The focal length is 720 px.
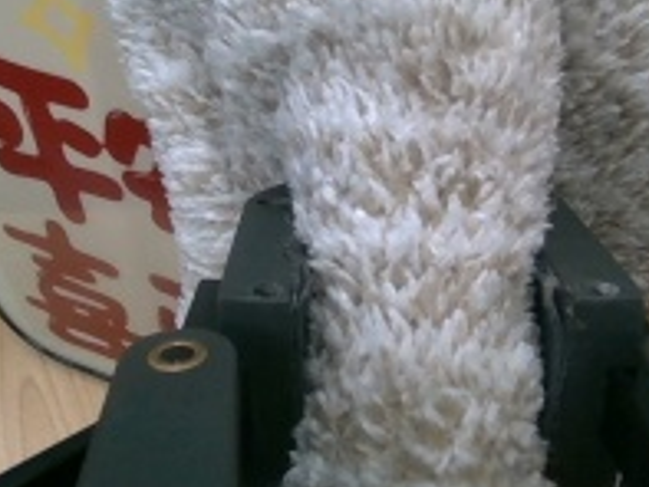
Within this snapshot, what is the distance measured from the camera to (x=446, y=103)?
8.1cm

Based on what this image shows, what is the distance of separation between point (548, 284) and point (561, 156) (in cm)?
2.4

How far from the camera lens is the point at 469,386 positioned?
7.8 centimetres

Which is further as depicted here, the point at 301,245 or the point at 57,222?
the point at 57,222

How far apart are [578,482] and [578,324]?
0.060 feet

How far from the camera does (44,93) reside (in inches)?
6.62

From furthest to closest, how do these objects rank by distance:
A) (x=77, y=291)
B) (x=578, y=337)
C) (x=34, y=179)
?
1. (x=77, y=291)
2. (x=34, y=179)
3. (x=578, y=337)

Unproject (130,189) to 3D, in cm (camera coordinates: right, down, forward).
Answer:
(-4.8, -1.4, 17.7)

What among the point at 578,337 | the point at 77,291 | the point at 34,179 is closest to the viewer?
the point at 578,337

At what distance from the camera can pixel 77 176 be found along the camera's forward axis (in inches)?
7.24

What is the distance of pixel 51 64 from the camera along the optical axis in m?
0.160

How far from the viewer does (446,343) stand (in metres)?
0.079

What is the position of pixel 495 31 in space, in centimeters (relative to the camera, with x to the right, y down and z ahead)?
(1.9, -2.4, 8.0)

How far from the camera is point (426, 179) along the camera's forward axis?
0.081 meters

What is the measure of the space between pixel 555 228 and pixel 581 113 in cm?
1.6

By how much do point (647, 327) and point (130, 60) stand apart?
76 mm

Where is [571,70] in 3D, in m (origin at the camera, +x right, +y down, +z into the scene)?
(0.031, -0.022, 0.088)

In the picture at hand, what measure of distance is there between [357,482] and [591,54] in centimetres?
5.7

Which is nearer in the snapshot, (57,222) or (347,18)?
(347,18)

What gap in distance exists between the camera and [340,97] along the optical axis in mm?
83

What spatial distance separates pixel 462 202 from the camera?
8.1 centimetres
